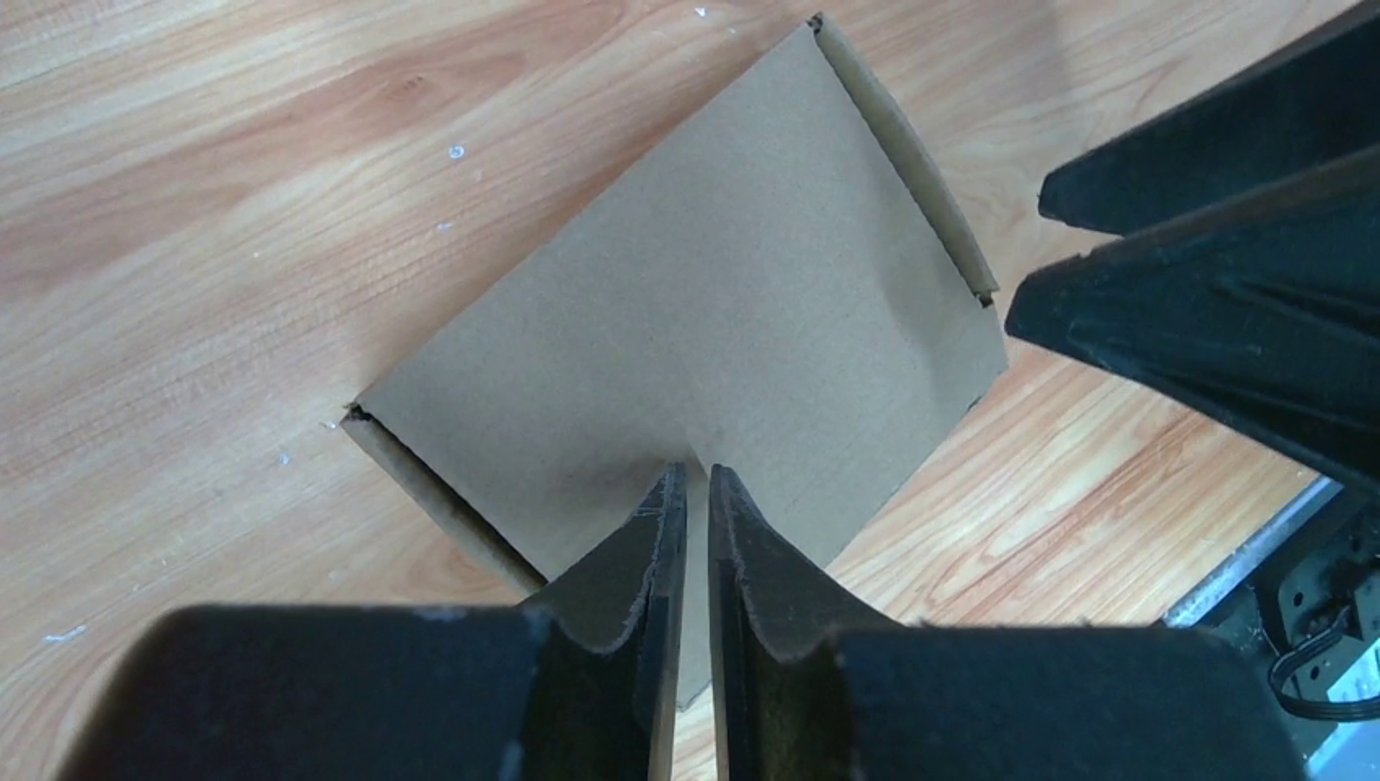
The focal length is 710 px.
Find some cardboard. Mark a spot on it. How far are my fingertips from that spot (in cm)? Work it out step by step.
Where the fingertips would meet: pixel (695, 479), depth ≈ 14.9 cm
Cardboard: pixel (744, 324), depth ≈ 15.4 cm
Ahead = object depth - fingertip depth = 15.4 - 14.9 = 0.5 cm
Right of the fingertips ≈ 1.1 cm
Down from the fingertips ≈ -3.3 cm
Straight-line distance = sqrt(ahead^2 + right^2 + down^2) = sqrt(0.5^2 + 1.1^2 + (-3.3)^2) = 3.5 cm
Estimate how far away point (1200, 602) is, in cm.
27.4
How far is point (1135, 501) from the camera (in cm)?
25.4
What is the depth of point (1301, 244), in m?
0.110
